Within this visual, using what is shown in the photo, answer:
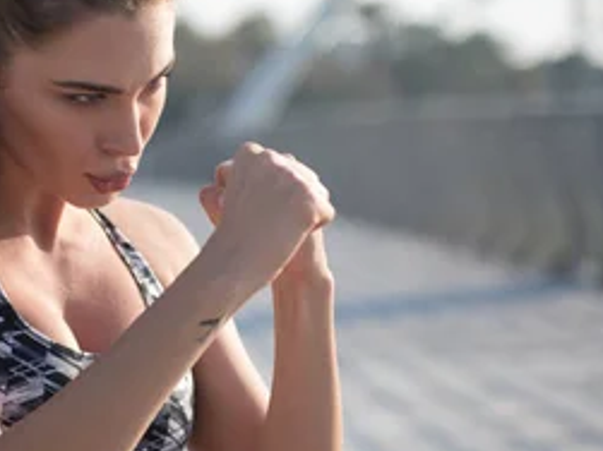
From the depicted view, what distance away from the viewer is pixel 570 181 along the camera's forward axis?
1502cm

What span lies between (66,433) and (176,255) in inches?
23.4

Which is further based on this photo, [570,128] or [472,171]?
[472,171]

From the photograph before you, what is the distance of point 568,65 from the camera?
65938mm

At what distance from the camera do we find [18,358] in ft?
6.42

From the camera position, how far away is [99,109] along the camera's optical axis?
193 centimetres

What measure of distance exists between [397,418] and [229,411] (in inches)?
253

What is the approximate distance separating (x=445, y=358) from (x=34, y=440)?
8978mm

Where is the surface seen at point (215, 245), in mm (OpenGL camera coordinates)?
(-75, -18, -1809)

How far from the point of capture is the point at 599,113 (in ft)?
46.2

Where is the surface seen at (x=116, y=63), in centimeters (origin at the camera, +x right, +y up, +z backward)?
(-17, 15, -191)

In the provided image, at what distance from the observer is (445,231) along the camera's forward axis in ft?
64.5

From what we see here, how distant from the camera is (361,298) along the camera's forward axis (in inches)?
570

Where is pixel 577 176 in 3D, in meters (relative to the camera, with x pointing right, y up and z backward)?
(1.94, 0.35, -14.93)

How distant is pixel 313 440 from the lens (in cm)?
214

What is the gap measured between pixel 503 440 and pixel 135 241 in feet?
18.8

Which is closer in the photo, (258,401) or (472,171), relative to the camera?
(258,401)

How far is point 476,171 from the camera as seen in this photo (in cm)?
1822

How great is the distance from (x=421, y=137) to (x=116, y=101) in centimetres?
1875

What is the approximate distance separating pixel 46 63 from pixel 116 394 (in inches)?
13.6

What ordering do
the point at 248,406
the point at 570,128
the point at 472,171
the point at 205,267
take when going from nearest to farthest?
the point at 205,267 < the point at 248,406 < the point at 570,128 < the point at 472,171

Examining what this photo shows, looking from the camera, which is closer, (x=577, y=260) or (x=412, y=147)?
(x=577, y=260)

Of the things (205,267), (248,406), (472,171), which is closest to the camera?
(205,267)
